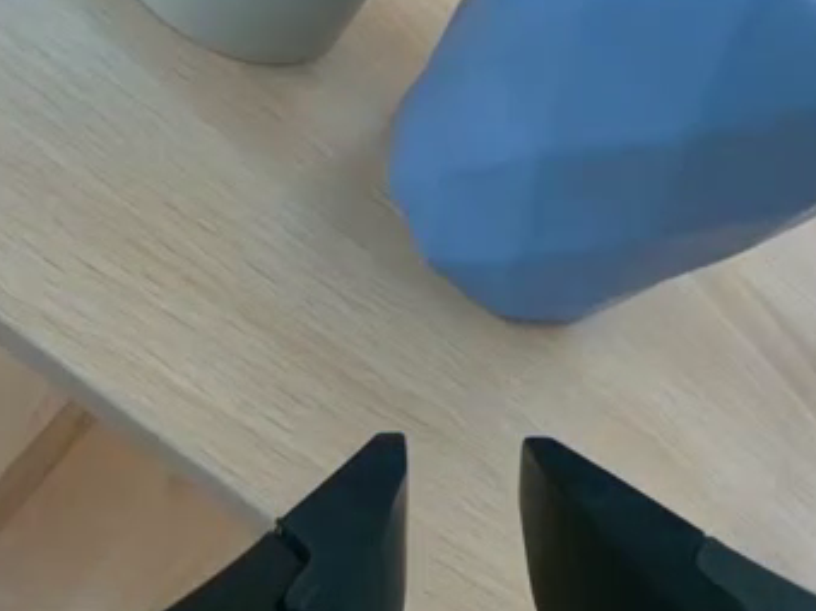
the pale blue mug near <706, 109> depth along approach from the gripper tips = 2.0 centimeters
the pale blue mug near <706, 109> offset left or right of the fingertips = 3.5 centimeters right
